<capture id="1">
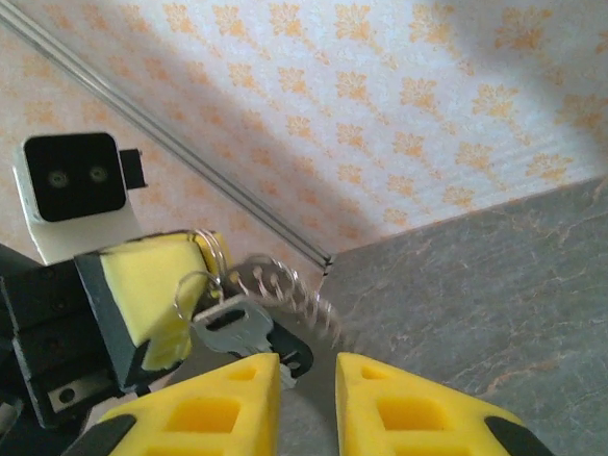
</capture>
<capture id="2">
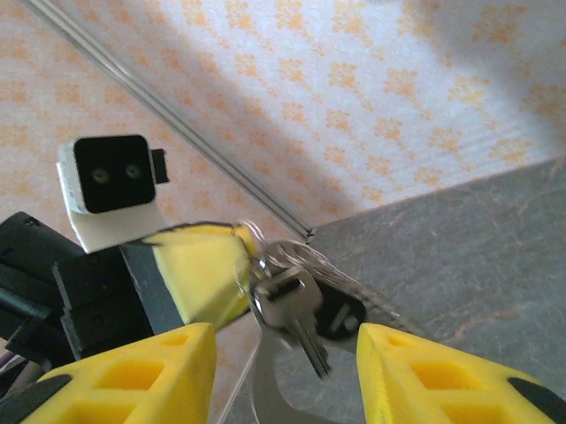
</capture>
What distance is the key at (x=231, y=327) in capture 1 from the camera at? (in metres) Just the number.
0.140
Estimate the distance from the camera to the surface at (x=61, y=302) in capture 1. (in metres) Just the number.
0.180
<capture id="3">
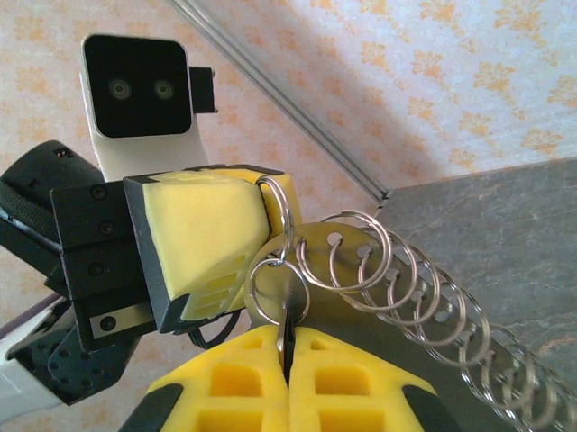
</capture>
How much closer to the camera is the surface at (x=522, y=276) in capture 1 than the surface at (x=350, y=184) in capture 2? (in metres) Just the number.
0.268
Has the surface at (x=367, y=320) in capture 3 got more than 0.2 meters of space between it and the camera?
nope
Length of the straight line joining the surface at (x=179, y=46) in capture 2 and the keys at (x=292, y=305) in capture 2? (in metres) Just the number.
0.683
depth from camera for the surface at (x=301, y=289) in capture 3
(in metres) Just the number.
0.101
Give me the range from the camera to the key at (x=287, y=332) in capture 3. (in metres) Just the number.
0.087
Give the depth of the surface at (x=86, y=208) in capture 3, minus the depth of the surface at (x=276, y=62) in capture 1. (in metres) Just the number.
-0.456
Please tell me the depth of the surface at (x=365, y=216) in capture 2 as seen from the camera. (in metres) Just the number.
0.790
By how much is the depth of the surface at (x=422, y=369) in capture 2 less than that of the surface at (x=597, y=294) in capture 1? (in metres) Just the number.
0.346
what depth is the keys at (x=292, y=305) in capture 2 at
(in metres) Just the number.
0.135
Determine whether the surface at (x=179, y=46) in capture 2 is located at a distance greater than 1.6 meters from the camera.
nope
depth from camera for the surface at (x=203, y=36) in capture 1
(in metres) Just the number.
0.613
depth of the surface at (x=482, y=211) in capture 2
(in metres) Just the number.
0.541
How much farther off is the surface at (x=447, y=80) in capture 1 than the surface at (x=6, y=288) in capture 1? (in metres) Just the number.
0.329
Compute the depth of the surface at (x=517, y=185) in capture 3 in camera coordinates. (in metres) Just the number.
0.538
